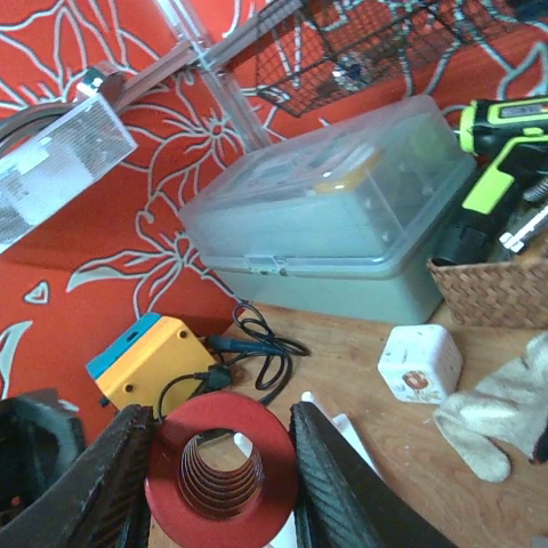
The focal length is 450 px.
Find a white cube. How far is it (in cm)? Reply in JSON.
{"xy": [419, 365], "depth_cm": 40.6}
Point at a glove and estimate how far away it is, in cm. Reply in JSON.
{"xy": [523, 405], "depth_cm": 32.8}
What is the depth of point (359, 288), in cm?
52.9
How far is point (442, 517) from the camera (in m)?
0.346
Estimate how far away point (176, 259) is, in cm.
81.2
